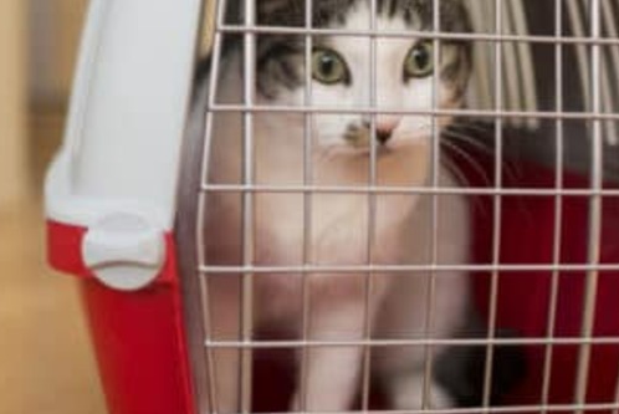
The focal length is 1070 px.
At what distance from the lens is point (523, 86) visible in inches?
44.9

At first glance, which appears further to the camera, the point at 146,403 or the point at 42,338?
the point at 42,338

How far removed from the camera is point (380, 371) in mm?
1028

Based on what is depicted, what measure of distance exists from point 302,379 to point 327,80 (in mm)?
238

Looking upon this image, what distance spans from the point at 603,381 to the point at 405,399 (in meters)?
0.22

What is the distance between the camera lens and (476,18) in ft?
3.84

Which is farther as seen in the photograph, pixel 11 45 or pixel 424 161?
pixel 11 45

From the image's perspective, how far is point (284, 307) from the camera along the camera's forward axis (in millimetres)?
920

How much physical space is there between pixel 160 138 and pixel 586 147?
503 mm

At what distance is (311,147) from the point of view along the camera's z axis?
0.83 meters

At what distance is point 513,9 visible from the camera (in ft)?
3.62

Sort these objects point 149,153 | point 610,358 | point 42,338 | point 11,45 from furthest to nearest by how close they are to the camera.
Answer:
point 11,45, point 42,338, point 610,358, point 149,153

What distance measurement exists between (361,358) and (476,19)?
46cm

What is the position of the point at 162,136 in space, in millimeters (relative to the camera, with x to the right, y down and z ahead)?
(-93, -45, 686)

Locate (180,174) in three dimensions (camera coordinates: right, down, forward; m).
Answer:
(-0.09, -0.02, 0.77)

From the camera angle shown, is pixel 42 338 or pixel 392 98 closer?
pixel 392 98

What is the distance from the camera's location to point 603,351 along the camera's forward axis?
860mm

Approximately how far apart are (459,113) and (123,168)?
224 mm

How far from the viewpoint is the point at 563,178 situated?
1.02 metres

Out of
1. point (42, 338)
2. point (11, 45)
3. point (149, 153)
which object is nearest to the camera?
point (149, 153)

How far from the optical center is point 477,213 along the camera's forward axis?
1088mm

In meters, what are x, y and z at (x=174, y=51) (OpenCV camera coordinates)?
(-0.09, -0.10, 0.69)

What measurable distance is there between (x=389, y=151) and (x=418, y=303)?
0.21 meters
